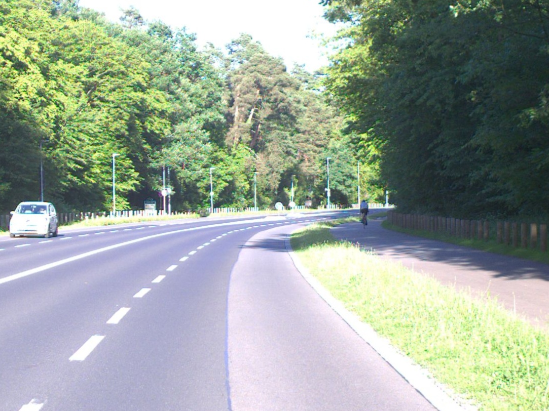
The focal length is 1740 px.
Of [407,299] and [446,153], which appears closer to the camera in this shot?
[407,299]

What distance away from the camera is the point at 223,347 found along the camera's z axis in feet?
58.2

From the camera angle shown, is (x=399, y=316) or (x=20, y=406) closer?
(x=20, y=406)

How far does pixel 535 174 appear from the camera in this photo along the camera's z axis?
54630 millimetres

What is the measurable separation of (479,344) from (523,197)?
39.3 m

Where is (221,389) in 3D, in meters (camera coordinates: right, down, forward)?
(-0.42, 1.47, 13.92)

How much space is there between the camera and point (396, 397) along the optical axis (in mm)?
13551

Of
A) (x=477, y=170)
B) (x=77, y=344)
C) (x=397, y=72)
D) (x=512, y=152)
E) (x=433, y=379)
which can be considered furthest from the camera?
(x=397, y=72)

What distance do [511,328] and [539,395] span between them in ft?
18.8

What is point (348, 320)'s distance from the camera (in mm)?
22292

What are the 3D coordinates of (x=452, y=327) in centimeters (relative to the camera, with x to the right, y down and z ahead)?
(201, 138, 1979)

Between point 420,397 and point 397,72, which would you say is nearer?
point 420,397

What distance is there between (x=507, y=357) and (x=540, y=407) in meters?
3.75

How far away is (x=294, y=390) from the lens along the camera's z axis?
1393cm

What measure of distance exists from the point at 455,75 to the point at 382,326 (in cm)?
4420

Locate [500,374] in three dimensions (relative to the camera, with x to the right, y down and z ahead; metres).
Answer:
(1.92, 1.43, 14.84)

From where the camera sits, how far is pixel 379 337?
19651 millimetres

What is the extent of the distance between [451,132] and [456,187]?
238 inches

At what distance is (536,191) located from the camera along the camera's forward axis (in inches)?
2232

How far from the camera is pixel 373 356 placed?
17.2 meters

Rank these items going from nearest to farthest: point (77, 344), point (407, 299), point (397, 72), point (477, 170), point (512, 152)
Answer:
point (77, 344)
point (407, 299)
point (512, 152)
point (477, 170)
point (397, 72)

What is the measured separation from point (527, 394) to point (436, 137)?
6448cm

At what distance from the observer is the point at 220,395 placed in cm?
1343
